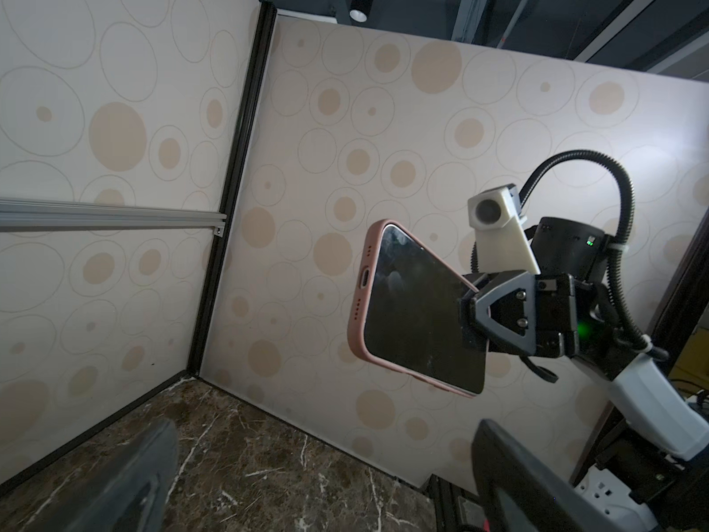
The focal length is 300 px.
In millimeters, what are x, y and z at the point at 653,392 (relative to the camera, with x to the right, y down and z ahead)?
(338, 135, 378)

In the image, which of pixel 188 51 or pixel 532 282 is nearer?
pixel 532 282

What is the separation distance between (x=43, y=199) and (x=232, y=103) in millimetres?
469

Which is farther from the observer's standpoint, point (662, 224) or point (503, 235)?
point (662, 224)

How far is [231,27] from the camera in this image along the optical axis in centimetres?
65.2

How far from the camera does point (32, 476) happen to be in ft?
1.452

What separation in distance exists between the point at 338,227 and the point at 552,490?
71.6 cm

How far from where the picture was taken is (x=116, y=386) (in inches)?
24.42

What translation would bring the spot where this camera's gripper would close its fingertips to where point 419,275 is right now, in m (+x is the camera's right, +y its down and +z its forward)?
(0.049, -0.045, 0.091)

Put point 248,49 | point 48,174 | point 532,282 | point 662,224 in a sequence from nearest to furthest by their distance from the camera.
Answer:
point 532,282 → point 48,174 → point 662,224 → point 248,49

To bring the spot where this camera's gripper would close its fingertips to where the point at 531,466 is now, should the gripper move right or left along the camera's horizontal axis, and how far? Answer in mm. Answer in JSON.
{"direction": "right", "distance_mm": 53}

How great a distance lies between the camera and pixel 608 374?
351mm

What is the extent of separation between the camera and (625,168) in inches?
25.81

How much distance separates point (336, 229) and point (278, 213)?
16.8cm

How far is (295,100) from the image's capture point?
754mm

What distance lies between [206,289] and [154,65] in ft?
1.708

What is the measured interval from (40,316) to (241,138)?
555mm

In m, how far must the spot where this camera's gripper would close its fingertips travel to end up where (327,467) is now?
0.707

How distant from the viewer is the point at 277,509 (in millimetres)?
553

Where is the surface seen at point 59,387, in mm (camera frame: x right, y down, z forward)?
(-546, 210, 492)

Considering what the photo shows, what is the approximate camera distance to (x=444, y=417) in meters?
0.771

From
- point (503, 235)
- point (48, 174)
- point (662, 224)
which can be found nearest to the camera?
point (503, 235)

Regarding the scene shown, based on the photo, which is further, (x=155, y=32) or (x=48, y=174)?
(x=155, y=32)

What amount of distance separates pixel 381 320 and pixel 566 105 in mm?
733

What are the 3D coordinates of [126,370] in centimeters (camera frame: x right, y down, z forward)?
(-52.8, 22.5, 63.2)

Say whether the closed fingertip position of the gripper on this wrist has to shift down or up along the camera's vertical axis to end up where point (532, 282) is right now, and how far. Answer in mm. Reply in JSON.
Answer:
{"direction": "up", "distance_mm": 38}

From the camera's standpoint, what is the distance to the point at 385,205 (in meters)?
0.742
